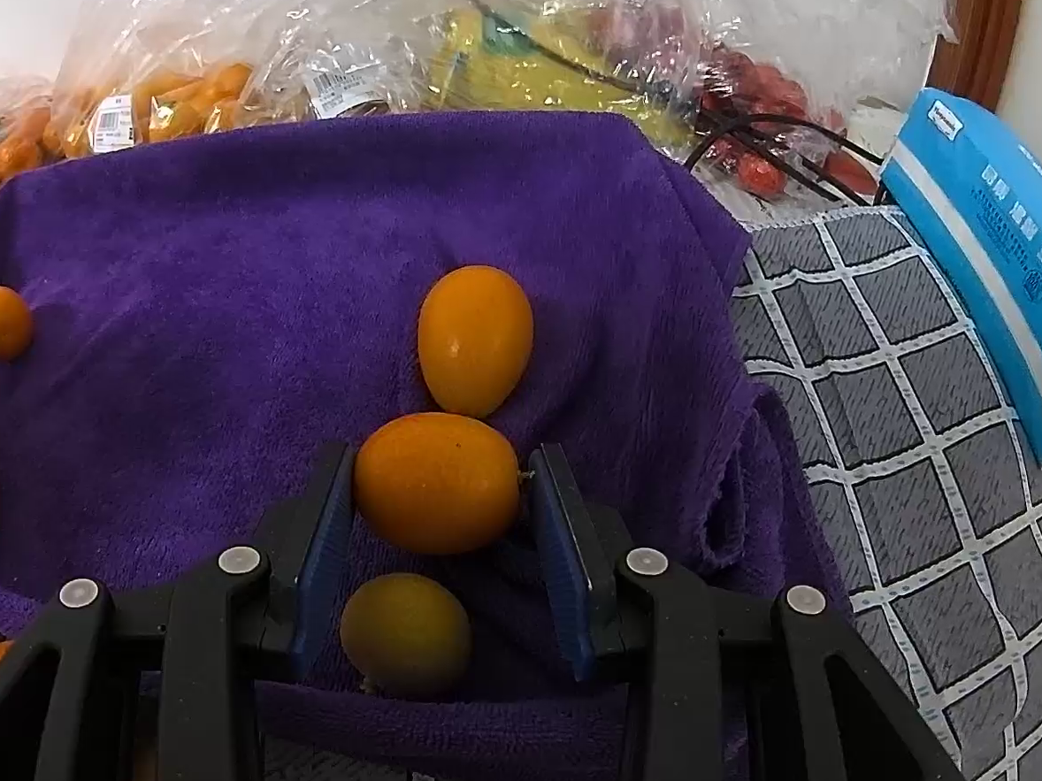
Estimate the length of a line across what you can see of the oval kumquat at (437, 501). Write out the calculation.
True span ≈ 3.1 cm
Opposite edges: (437, 412), (437, 555)
Span in pixels = 555 - 412 = 143 px
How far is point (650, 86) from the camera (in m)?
0.218
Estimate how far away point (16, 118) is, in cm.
30.5
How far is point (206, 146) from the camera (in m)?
0.218
